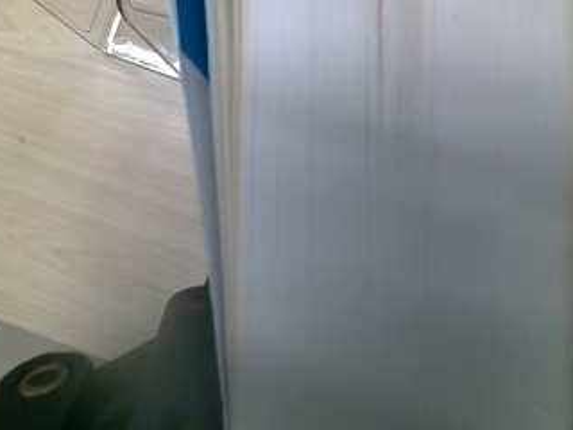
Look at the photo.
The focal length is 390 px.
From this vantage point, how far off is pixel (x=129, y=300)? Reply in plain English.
32.4 centimeters or so.
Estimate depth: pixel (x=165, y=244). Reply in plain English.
About 32.2 centimeters.
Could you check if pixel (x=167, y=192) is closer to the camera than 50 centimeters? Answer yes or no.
Yes.
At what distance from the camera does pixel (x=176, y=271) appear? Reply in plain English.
The camera is 32.1 centimeters from pixel (x=176, y=271).
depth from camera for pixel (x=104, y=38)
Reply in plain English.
That's 32.4 centimeters.
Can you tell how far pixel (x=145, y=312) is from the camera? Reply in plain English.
I'd say 32.3 centimeters.
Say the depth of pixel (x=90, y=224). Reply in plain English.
32.7 centimeters or so.
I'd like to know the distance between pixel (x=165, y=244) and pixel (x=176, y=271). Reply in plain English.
Roughly 2.4 centimeters.
